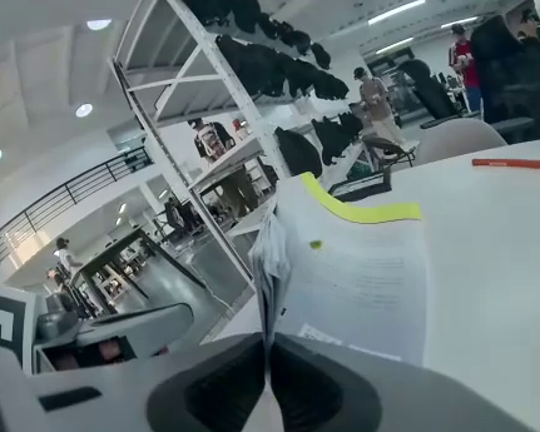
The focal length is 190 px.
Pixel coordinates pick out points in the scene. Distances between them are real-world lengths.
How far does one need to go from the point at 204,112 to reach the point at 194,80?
619 millimetres

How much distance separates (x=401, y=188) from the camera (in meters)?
0.299

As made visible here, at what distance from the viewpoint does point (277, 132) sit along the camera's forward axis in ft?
2.118

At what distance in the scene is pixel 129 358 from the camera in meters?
0.093

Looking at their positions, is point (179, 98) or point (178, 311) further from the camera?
point (179, 98)

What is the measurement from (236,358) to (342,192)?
406 mm

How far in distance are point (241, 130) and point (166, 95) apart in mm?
437

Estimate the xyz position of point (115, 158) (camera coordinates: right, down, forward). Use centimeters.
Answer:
(-450.9, -183.5, 465.0)

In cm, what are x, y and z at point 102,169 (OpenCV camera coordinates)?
(-477.1, -147.9, 436.7)

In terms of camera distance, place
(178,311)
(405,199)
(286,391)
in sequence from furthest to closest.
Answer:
(405,199)
(178,311)
(286,391)

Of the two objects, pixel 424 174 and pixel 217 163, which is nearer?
pixel 424 174

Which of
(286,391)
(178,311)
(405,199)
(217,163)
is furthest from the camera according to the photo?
(217,163)

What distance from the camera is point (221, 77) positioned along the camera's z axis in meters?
0.571

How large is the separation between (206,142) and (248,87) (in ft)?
1.245

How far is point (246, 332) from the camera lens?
17.7 cm

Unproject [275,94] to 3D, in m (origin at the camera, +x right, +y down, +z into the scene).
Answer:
(0.021, -0.514, 0.744)

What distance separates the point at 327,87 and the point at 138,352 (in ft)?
5.592

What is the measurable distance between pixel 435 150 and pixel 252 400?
2.474 ft

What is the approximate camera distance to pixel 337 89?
1550 mm

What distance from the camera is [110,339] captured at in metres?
0.090

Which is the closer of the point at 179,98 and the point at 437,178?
the point at 437,178

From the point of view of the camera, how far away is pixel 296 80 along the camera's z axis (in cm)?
86.8

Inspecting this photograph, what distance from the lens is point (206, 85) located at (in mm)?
884
